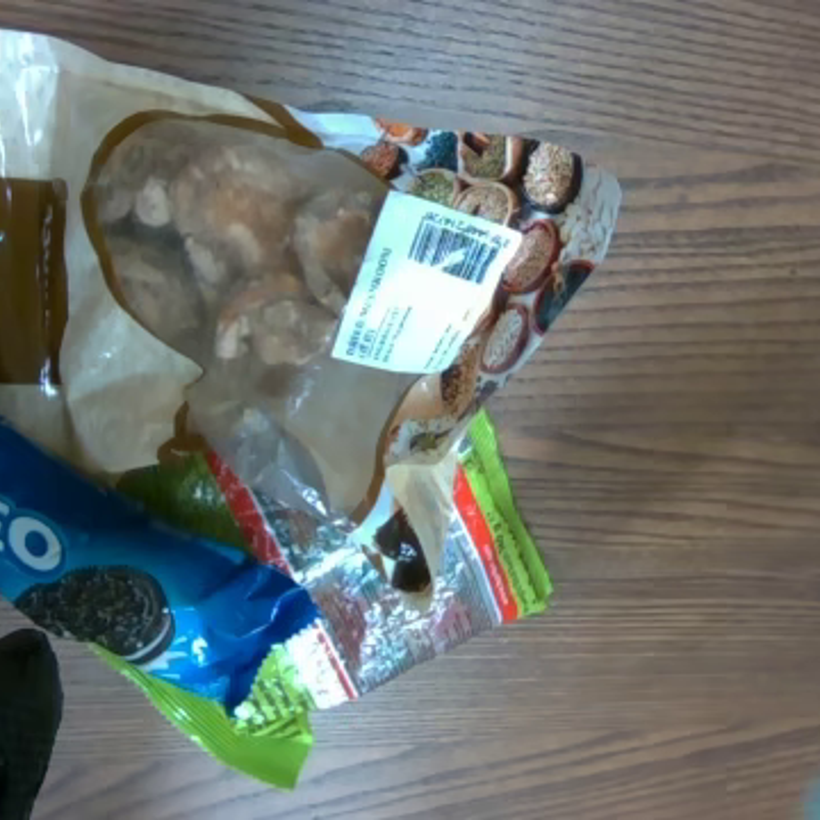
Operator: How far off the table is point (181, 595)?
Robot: ~7.5 centimeters
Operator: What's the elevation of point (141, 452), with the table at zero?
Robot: ~4.8 centimeters
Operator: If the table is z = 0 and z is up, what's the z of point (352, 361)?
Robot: ~8.8 centimeters
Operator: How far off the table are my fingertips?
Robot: ~20.7 centimeters
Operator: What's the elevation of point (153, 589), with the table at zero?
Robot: ~7.5 centimeters
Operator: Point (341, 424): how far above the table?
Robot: ~8.8 centimeters
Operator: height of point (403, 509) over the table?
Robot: ~8.8 centimeters
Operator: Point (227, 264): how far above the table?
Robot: ~4.8 centimeters
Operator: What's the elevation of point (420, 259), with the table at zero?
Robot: ~8.7 centimeters
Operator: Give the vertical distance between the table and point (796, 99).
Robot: ~0.0 centimeters
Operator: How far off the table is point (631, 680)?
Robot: ~0.0 centimeters
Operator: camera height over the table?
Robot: ~28.5 centimeters
